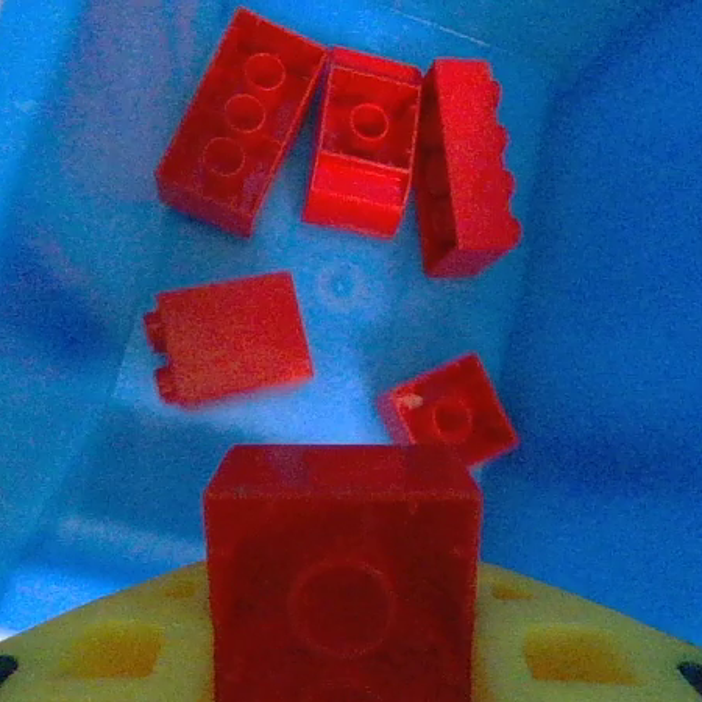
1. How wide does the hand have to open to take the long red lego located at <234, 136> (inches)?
1.3 in
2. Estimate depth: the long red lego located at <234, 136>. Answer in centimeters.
18.7 cm
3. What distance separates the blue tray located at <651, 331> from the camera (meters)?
0.145 m
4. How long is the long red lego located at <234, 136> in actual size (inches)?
2.6 in
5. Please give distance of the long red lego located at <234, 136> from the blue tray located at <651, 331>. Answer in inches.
5.2 in
